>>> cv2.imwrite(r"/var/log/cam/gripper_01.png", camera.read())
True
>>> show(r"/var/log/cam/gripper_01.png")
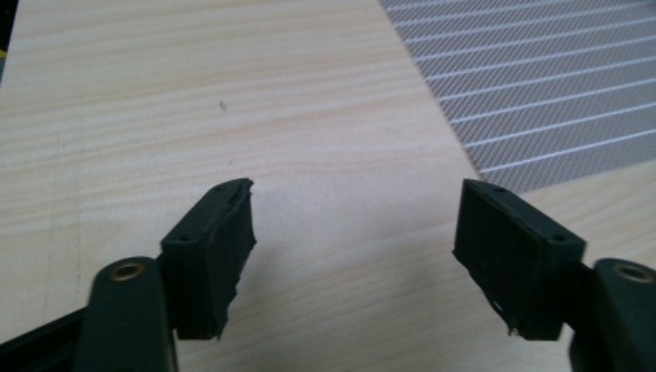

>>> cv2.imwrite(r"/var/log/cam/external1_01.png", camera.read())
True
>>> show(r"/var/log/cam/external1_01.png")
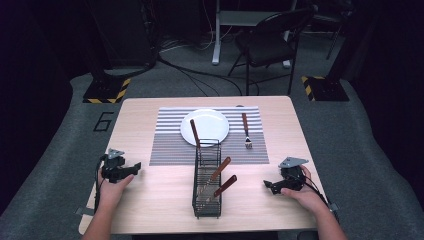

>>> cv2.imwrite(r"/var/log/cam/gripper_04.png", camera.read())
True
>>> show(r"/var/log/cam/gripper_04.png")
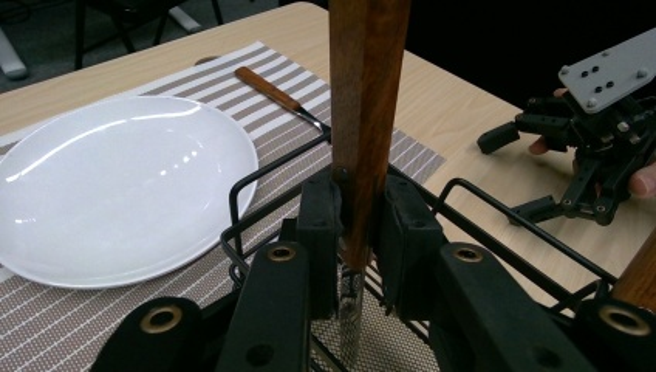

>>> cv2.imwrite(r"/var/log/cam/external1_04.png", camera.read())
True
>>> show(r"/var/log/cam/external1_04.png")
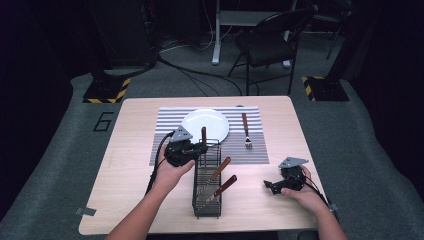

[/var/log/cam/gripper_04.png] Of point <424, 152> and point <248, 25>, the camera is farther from point <248, 25>.
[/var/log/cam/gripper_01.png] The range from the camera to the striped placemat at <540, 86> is 0.152 m.
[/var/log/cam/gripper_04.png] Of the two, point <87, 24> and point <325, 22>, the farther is point <87, 24>.
